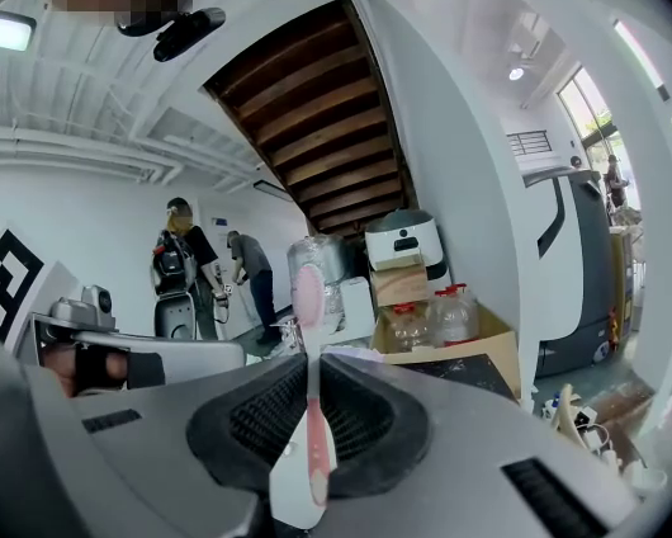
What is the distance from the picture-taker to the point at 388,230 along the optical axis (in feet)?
4.304

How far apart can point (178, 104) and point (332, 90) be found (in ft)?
4.351

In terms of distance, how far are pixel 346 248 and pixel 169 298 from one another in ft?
5.544

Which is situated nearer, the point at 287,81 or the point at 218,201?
the point at 287,81

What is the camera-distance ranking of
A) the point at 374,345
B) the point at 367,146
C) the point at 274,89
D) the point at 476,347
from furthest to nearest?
the point at 367,146 → the point at 274,89 → the point at 374,345 → the point at 476,347

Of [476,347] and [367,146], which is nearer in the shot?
[476,347]

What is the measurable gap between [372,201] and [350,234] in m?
0.535

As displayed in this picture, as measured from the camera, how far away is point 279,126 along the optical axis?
1440mm

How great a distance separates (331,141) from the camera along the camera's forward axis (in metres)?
1.594

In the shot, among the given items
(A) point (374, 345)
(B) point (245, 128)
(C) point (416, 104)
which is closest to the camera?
(A) point (374, 345)

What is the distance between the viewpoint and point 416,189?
7.049 feet

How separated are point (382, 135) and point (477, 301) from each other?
1671mm

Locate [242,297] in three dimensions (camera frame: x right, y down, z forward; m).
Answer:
(-1.439, 0.460, 2.752)

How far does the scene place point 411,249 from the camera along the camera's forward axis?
1.265 meters

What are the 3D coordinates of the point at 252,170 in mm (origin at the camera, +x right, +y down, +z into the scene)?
(-1202, -1452, 2444)

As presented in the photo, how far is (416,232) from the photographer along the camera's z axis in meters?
1.258

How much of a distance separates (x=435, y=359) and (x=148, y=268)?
2596 mm

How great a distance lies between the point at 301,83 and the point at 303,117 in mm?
299

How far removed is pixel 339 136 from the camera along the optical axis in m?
1.544

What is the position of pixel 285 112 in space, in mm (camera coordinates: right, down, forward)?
(-421, -1420, 1383)

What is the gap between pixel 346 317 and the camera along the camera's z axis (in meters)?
1.165

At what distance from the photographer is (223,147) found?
77.64 inches

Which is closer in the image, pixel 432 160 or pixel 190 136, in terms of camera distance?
pixel 432 160
